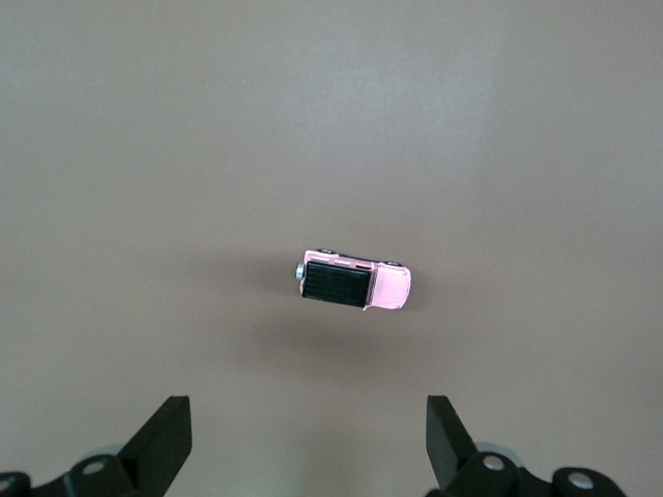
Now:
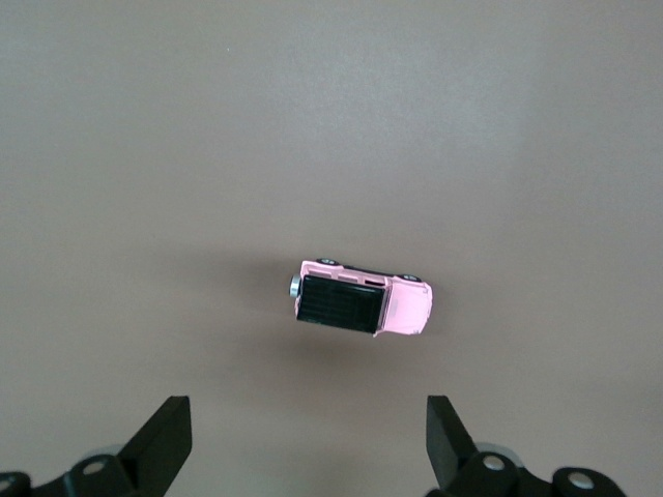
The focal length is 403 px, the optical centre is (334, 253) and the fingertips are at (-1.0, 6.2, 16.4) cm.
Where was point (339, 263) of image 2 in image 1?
[335, 252]
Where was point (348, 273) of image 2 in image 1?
[342, 260]
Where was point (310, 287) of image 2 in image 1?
[312, 271]
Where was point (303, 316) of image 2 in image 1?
[306, 294]
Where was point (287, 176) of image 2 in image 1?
[290, 183]
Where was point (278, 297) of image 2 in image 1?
[284, 282]
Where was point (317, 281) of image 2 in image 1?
[318, 266]
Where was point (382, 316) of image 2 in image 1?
[370, 293]
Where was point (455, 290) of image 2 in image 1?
[431, 274]
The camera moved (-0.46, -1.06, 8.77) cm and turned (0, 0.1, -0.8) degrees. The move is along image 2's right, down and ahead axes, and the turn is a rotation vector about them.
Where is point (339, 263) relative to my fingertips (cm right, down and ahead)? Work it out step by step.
Match in image 1: (335, 252)
Lens distortion: small, but there's too little parallax to triangulate reliably
Depth ≈ 38.7 cm
Right of the camera = (x − centre x) × depth ÷ focal length = (339 − 334) × 38.7 ÷ 403 = 0.5 cm
Down from the camera = (y − centre y) × depth ÷ focal length = (263 − 253) × 38.7 ÷ 403 = 1.0 cm
From the fingertips = (right, down, depth) − fingertips = (0.5, 1.0, 38.7) − (-1.0, 6.2, 16.4) = (1.5, -5.2, 22.3) cm
Would the fingertips close on that exact spot? no
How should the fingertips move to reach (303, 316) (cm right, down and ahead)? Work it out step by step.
Match in image 1: (306, 294)
Lens distortion: small
Without the rotation = (306, 294) rotated by (0, -0.1, 0.8) degrees = (305, 294)
Parallax in y = 294 − 316 = -22 px
Pixels from centre = 294 − 253 = 41 px
Depth = (focal length × move down − pixels from centre × move ahead) ÷ parallax = (403 × (-1.06) − 41 × 8.77) ÷ (-22) = (-427.18 − 359.57) ÷ (-22) = -786.75 ÷ (-22) = 35.8 cm
Right of the camera = (x − centre x) × depth ÷ focal length = (303 − 334) × 35.8 ÷ 403 = -2.8 cm
Down from the camera = (y − centre y) × depth ÷ focal length = (316 − 253) × 35.8 ÷ 403 = 5.6 cm
From the fingertips = (right, down, depth) − fingertips = (-2.8, 5.6, 35.8) − (-1.0, 6.2, 16.4) = (-1.8, -0.6, 19.4) cm
Would the fingertips close on that exact spot? no
